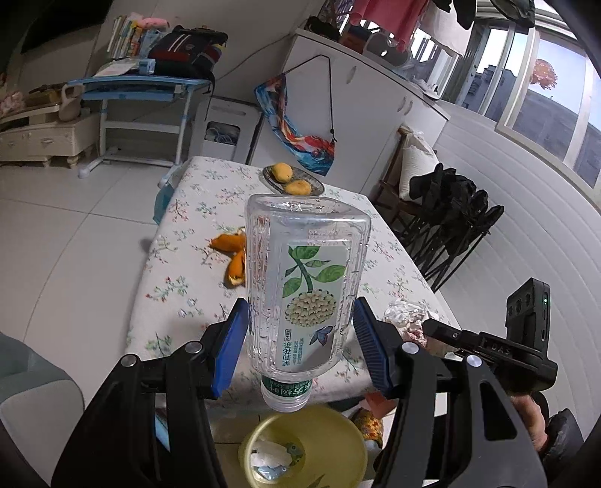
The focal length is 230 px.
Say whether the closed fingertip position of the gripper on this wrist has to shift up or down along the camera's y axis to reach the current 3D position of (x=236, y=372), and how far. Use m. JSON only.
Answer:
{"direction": "down", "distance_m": 0.086}

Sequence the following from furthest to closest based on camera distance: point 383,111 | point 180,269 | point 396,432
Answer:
1. point 383,111
2. point 180,269
3. point 396,432

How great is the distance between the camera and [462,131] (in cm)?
114.3

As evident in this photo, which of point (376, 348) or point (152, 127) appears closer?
point (376, 348)

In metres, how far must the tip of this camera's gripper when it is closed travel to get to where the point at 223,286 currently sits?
0.159

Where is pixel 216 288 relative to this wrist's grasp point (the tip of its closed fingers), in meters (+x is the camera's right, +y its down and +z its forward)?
(-0.097, 0.017, 0.125)

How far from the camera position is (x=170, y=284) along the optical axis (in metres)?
0.231

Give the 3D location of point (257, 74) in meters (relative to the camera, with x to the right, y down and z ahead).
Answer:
(-0.253, -1.029, 1.120)

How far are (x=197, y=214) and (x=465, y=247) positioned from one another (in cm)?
119.3

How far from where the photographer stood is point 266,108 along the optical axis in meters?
1.060

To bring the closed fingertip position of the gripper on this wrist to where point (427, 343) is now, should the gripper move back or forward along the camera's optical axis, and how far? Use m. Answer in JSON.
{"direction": "forward", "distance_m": 0.070}

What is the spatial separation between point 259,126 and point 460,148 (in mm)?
1301

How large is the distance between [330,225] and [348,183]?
4.993 ft

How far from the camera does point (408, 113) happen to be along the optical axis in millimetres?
1215

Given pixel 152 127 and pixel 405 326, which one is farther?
pixel 152 127

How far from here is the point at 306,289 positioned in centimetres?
9.7

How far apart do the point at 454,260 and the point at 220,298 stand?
4.150ft

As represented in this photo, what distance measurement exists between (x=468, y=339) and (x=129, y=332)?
324 millimetres

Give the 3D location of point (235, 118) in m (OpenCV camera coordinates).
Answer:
(-0.346, -0.684, 1.103)

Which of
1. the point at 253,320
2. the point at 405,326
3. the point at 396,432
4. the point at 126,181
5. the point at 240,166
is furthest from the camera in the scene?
the point at 126,181

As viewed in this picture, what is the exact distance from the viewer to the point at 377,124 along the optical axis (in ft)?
4.102

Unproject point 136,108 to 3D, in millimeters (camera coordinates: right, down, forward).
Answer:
(-1033, -861, 1005)

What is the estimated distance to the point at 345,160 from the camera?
1397mm

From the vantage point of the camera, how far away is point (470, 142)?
3.583ft

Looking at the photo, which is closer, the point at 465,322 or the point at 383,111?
the point at 465,322

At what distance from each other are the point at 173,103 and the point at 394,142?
1442 millimetres

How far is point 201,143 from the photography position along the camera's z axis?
1.151 metres
